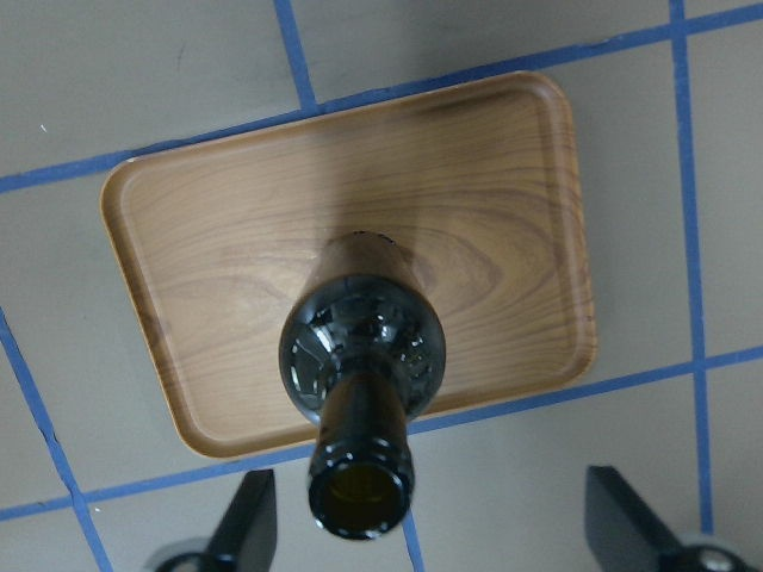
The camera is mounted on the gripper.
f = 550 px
How much up-down offset separates the tray located at (461, 172) from the TCP's approach line in the tool frame (cm)? No need to be exact. Return JSON. Count up as positive.

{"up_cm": 11}

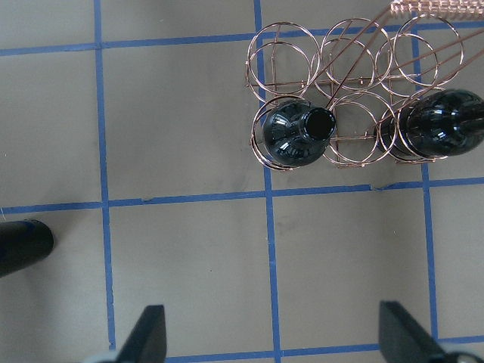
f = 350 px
How much up-down offset separates the bottle located at (442, 124) from the TCP's approach line in the tool frame (cm)? No need to be exact. Return JSON. Count up as positive.

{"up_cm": 9}

